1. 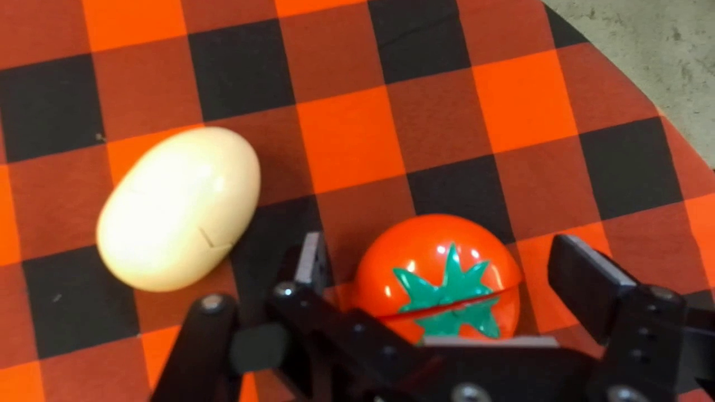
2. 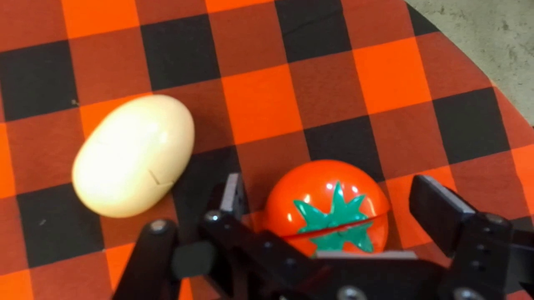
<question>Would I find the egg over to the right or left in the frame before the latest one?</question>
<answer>Left</answer>
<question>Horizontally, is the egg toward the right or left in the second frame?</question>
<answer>Left</answer>
